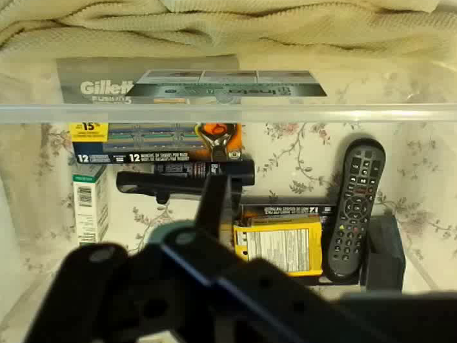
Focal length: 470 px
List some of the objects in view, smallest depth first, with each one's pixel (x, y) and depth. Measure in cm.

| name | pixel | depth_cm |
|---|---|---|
| Gillette razor box | [92, 143] | 56.2 |
| black remote control | [364, 161] | 56.8 |
| white green box | [90, 196] | 57.3 |
| yellow box | [292, 243] | 59.5 |
| Gillette razor box | [250, 207] | 61.1 |

